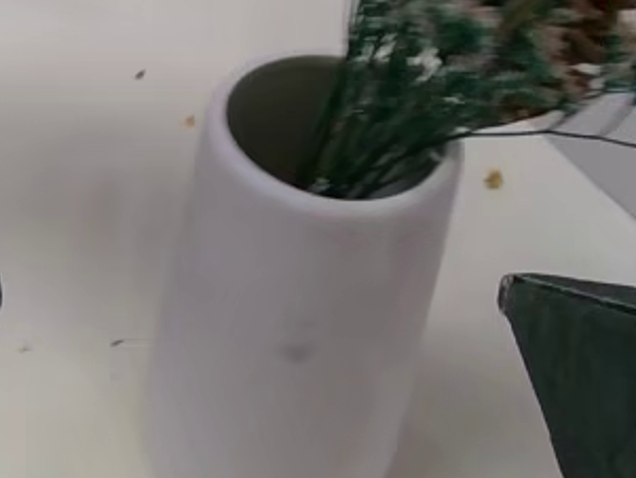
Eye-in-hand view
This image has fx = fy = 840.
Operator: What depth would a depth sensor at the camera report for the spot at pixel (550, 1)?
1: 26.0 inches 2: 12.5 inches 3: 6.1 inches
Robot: 3
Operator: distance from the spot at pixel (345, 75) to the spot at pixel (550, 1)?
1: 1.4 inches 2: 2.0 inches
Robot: 2
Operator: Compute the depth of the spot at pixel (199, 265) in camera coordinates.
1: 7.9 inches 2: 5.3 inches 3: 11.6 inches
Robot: 1
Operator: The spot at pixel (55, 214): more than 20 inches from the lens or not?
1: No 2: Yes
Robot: 1
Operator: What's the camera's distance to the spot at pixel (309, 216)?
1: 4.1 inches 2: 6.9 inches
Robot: 2
